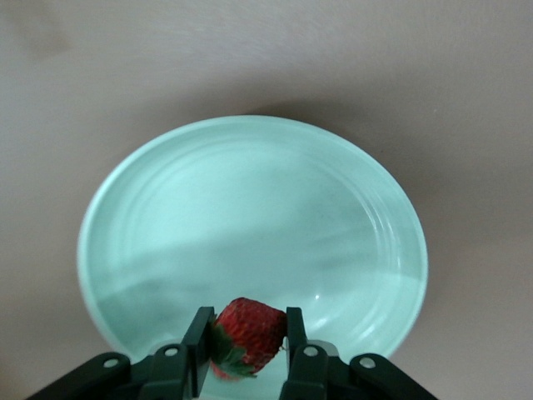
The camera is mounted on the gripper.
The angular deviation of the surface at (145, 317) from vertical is 53 deg.
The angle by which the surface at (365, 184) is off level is 47 deg.
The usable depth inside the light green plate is 2.4cm.
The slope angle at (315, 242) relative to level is 2 deg.
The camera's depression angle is 68 deg.
